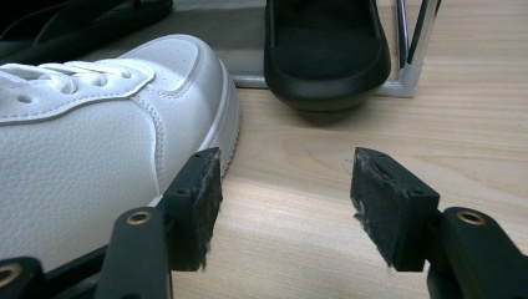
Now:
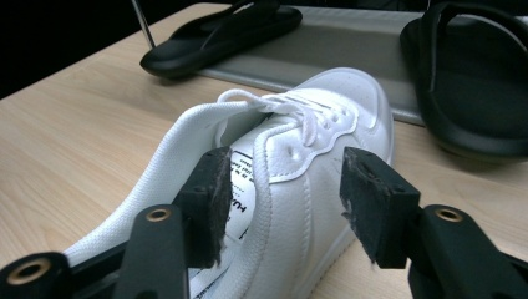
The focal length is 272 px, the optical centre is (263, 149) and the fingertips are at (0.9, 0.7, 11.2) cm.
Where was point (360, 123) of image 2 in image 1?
[155, 87]
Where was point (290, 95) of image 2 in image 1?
[62, 66]
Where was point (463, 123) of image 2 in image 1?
[302, 74]
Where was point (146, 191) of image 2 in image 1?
out of view
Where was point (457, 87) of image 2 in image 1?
[301, 41]
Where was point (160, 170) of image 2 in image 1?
out of view
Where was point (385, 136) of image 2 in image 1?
[199, 100]
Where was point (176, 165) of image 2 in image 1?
out of view
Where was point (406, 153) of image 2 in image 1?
[258, 120]
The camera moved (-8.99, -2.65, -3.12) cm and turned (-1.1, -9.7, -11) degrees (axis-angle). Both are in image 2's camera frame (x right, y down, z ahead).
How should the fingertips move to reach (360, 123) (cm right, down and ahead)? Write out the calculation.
Same point in image 1: (155, 87)
Lens distortion: small
Without the rotation = (155, 87) rotated by (1.1, 9.7, 11) degrees = (218, 70)
Shift in x = 218 − 360 = -142 px
Pixels from centre = 218 − 263 = -45 px
Depth = (focal length × move right − pixels from centre × move ahead) / shift = (272 × (-8.99) − (-45) × (-3.12)) / (-142) = (-2445.28 − 140.4) / (-142) = -2585.68 / (-142) = 18.2 cm
Right of the camera = (x − centre x) × depth / focal length = (360 − 263) × 18.2 / 272 = 6.5 cm
Down from the camera = (y − centre y) × depth / focal length = (123 − 149) × 18.2 / 272 = -1.7 cm
Offset = (right, down, depth) − fingertips = (6.5, -1.7, 18.2) − (0.9, 0.7, 11.2) = (5.6, -2.4, 7.0) cm
Between the fingers? no
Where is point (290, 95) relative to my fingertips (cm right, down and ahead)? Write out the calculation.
Same point in image 1: (62, 66)
Lens distortion: small
Without the rotation = (62, 66) rotated by (1.1, 9.7, 11) degrees = (142, 39)
Shift in x = 142 − 290 = -148 px
Pixels from centre = 142 − 263 = -121 px
Depth = (focal length × move right − pixels from centre × move ahead) / shift = (272 × (-8.99) − (-121) × (-3.12)) / (-148) = (-2445.28 − 377.52) / (-148) = -2822.8 / (-148) = 19.1 cm
Right of the camera = (x − centre x) × depth / focal length = (290 − 263) × 19.1 / 272 = 1.9 cm
Down from the camera = (y − centre y) × depth / focal length = (95 − 149) × 19.1 / 272 = -3.8 cm
Offset = (right, down, depth) − fingertips = (1.9, -3.8, 19.1) − (0.9, 0.7, 11.2) = (1.0, -4.5, 7.9) cm
Between the fingers? no
